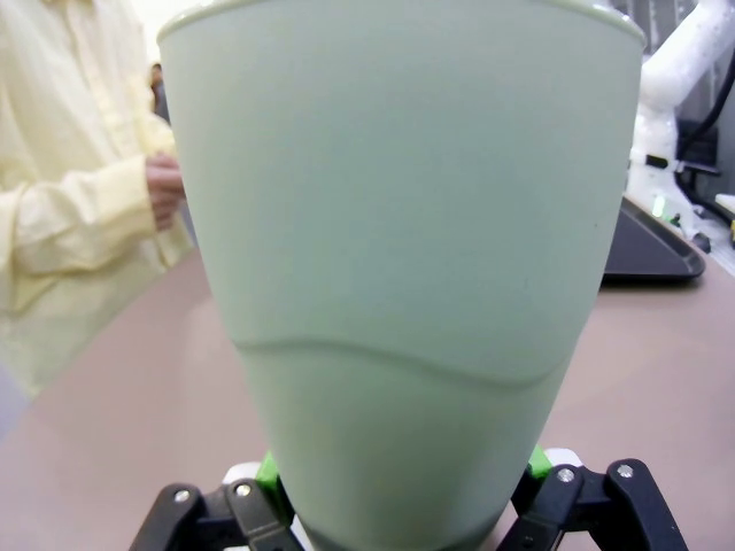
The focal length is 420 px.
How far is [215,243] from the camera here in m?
0.065

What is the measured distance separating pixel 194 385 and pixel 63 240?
0.285 meters

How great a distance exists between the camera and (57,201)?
14.24 inches

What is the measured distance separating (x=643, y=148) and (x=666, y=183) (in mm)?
94

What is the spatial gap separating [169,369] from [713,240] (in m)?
1.123

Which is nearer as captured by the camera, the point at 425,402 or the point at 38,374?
the point at 425,402

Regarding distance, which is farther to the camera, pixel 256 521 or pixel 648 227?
pixel 648 227

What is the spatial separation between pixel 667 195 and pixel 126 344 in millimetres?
1009

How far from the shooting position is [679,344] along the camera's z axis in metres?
0.241

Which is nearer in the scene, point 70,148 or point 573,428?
point 573,428

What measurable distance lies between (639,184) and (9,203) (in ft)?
3.607

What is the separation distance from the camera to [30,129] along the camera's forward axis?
347 millimetres

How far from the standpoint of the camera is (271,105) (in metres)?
0.049

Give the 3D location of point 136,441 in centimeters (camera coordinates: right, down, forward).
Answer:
(-12.7, 8.7, 19.6)

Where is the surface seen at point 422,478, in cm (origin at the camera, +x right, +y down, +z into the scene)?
(1.1, 4.0, 8.0)

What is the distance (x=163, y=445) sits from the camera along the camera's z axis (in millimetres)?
195

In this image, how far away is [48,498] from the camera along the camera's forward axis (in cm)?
15.2

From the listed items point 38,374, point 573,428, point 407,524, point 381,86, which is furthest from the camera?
point 38,374

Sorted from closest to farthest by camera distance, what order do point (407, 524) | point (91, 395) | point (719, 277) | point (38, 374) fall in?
point (407, 524), point (91, 395), point (719, 277), point (38, 374)

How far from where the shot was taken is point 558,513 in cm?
7.8

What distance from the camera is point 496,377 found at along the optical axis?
0.068 meters

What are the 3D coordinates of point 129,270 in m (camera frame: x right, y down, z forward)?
(-0.300, -0.016, 0.475)

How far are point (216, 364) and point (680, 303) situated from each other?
36.8 centimetres
